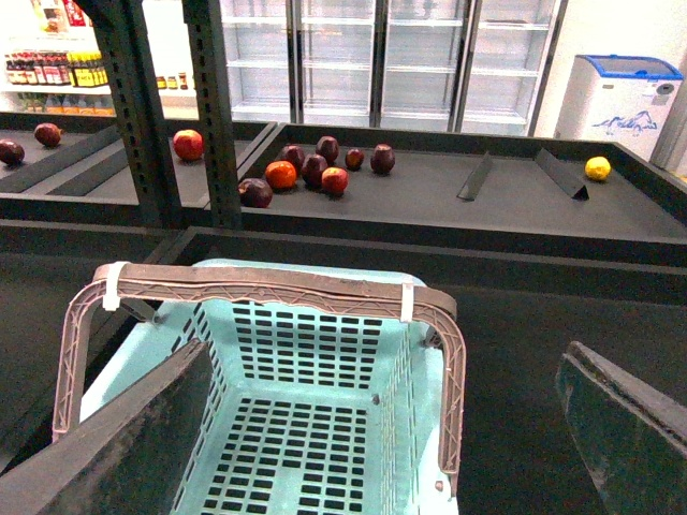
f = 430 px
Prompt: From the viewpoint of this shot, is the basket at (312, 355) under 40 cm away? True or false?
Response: false

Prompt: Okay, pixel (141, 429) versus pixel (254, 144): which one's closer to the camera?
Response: pixel (141, 429)

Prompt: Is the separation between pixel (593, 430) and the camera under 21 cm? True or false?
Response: true

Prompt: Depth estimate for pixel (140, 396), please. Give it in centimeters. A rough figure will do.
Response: approximately 8 cm

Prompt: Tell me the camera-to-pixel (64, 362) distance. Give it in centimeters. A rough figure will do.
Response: approximately 32 cm

